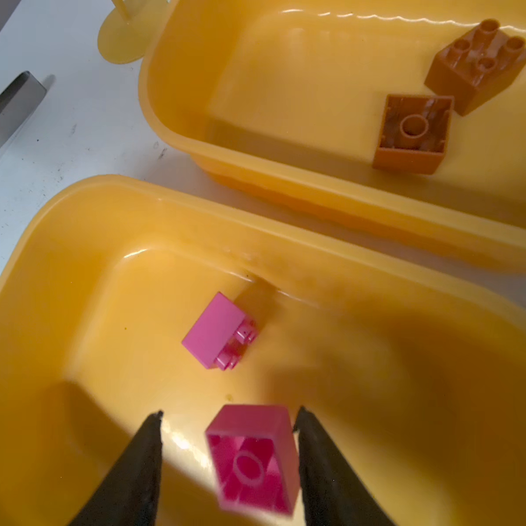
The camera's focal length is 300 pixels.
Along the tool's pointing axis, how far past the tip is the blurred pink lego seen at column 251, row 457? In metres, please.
0.009
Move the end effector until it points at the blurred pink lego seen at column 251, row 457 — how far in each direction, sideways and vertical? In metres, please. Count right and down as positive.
(0.008, 0.029)
